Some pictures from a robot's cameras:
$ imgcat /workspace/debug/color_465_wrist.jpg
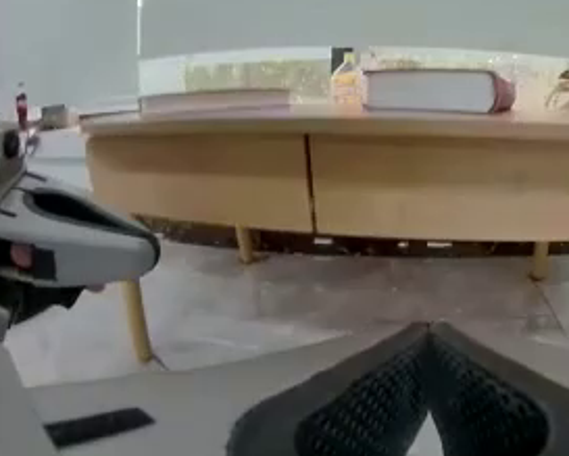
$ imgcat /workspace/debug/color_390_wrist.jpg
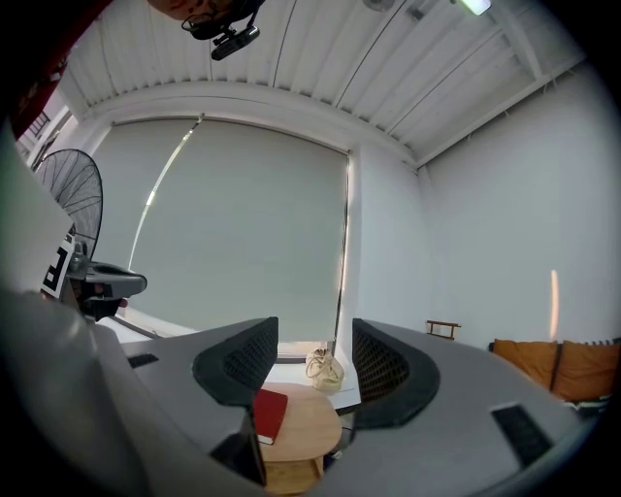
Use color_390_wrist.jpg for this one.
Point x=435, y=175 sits 1.458 m from the camera.
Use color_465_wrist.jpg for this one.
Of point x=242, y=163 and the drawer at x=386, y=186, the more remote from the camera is point x=242, y=163.
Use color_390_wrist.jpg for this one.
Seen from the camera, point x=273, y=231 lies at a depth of 1.097 m.
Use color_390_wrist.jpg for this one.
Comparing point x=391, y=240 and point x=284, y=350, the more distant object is point x=391, y=240.
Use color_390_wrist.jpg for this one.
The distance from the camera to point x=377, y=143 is 1.456 m.
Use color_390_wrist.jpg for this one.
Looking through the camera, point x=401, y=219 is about 1.331 m away.
